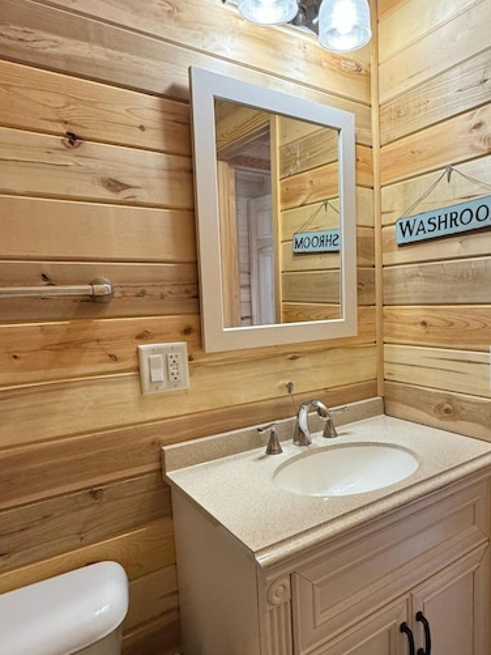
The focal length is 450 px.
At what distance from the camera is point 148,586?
1170 mm

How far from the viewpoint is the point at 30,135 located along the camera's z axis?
1.04 meters

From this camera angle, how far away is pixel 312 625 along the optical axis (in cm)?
85

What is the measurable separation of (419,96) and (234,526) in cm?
132

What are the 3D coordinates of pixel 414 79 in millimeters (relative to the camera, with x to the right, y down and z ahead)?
(530, -763, 1361)

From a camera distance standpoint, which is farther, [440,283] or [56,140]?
[440,283]

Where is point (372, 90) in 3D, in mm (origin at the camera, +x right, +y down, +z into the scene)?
(435, -788, 1493)

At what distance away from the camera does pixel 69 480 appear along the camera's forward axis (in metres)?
1.08

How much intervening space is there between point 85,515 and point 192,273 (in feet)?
2.10

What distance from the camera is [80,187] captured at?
108 cm

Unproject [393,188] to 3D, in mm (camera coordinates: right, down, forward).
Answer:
(501, -458, 1464)

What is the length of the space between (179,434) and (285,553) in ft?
1.65

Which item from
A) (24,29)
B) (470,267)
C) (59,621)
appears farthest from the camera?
(470,267)

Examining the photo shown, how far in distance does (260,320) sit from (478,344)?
63 centimetres

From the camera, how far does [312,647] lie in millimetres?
852

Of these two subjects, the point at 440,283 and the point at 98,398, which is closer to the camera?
the point at 98,398

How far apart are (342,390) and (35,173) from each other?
1038 millimetres

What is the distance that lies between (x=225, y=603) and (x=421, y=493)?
19.0 inches

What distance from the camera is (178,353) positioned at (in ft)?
3.91

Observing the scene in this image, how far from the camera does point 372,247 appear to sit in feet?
4.99

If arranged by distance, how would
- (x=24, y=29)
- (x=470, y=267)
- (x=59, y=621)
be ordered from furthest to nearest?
(x=470, y=267), (x=24, y=29), (x=59, y=621)

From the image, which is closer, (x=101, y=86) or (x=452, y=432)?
(x=101, y=86)

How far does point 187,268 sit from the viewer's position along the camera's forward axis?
1.21 meters
